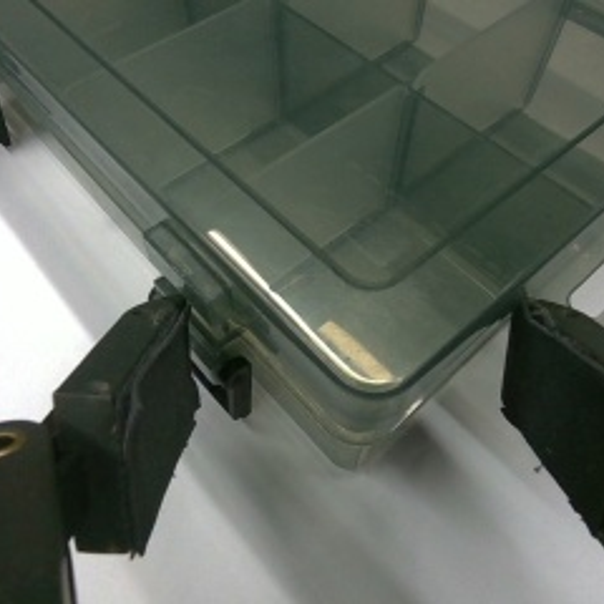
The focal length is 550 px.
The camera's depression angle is 59°.
